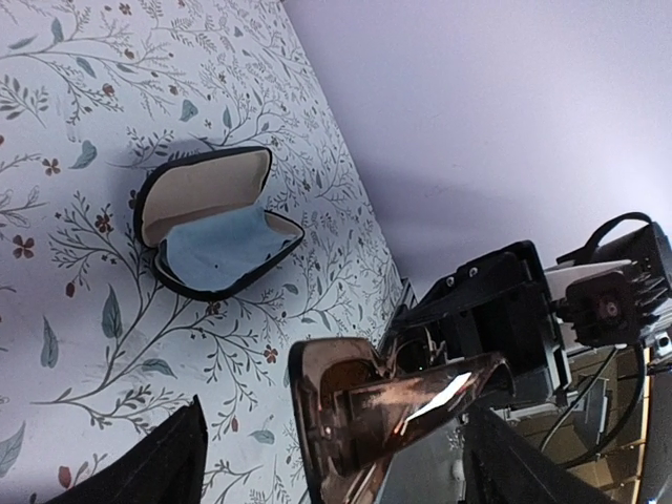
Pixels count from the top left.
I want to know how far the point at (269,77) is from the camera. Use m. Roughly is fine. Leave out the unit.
0.48

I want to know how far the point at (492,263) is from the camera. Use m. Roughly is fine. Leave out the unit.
0.19

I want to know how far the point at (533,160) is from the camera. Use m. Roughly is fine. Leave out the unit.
0.62

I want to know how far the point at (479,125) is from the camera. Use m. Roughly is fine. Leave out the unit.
0.65

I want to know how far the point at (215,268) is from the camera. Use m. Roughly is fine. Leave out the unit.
0.23

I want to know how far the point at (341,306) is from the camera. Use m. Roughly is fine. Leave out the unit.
0.45

